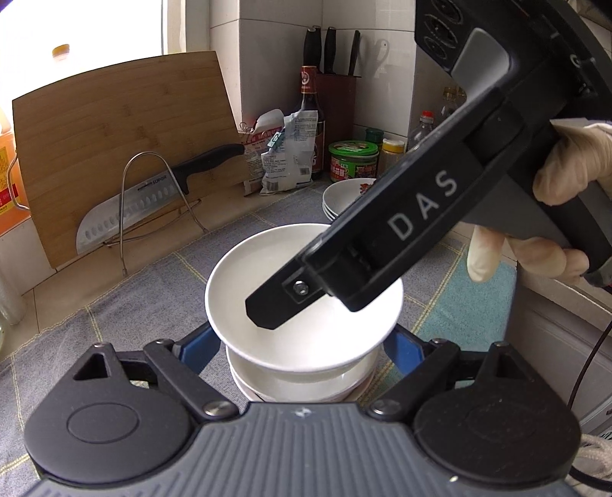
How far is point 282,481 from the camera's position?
3.6 cm

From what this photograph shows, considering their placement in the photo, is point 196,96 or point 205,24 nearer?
point 196,96

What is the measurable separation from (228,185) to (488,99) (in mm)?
444

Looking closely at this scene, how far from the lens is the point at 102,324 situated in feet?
0.895

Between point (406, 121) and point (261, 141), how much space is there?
0.318 meters

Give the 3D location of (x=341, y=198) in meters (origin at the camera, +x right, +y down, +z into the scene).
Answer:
(0.064, -0.096, 0.466)

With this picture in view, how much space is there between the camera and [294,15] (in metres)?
0.472

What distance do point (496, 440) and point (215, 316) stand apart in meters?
0.132

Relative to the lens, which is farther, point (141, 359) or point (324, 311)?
point (324, 311)

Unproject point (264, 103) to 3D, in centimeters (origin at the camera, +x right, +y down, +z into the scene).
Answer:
(-8.2, -32.8, 54.1)

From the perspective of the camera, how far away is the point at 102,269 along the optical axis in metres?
0.353

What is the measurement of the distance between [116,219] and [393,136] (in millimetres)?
575

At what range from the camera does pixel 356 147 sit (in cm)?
55.2

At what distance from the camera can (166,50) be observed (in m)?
0.457

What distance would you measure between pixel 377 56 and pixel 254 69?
0.904 feet

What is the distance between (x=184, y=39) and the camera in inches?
16.54

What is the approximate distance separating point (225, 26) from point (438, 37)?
0.532 m

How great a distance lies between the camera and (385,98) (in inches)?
21.72

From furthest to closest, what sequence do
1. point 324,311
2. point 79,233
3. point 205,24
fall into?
1. point 205,24
2. point 79,233
3. point 324,311

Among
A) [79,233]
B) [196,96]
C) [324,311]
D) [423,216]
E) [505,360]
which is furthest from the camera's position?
[196,96]

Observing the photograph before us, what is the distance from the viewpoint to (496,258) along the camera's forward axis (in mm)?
107

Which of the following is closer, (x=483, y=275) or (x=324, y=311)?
(x=483, y=275)

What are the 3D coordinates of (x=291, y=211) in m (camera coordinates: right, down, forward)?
(-0.019, -0.077, 0.483)
